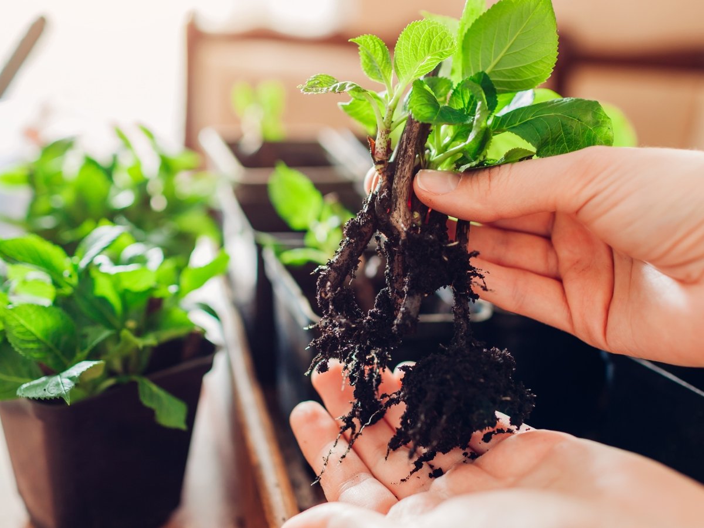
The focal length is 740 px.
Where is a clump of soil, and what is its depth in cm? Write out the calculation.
Location: (392, 315)
Edge pixels: (375, 161), (437, 473)
Apparent span = sqrt((437 - 375)^2 + (473 - 161)^2) = 318 px
True span: about 12.2 cm
Depth = focal length * true span / apparent span = 740 * 12.2 / 318 = 28.4 cm
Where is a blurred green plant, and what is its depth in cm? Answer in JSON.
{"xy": [68, 320], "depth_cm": 31.9}
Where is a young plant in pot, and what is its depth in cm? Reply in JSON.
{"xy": [115, 193], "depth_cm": 49.8}
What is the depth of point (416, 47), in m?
0.271
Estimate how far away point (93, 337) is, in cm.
31.9
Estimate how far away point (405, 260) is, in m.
0.284
